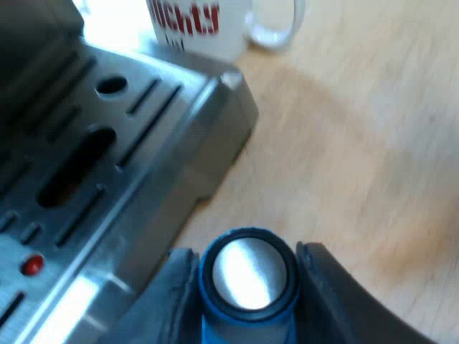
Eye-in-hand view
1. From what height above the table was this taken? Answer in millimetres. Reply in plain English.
The camera is at 235 mm.
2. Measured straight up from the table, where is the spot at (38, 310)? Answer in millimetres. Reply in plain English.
Its height is 56 mm.
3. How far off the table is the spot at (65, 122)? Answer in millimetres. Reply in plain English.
It's 56 mm up.
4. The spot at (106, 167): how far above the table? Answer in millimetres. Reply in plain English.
It's 57 mm up.
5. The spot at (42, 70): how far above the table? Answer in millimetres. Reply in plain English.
Its height is 56 mm.
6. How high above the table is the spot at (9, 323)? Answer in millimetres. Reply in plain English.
Its height is 57 mm.
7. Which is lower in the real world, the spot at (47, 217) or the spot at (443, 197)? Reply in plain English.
The spot at (443, 197) is lower.
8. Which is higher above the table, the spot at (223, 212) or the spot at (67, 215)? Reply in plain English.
The spot at (67, 215) is higher.
